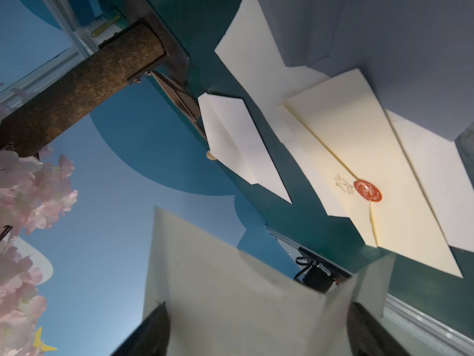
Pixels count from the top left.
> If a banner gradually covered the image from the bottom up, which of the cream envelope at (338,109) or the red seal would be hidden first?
The red seal
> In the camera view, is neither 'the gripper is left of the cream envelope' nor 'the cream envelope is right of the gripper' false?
Yes
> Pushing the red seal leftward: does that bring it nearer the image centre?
Yes
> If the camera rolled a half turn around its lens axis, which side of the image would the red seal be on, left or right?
Left
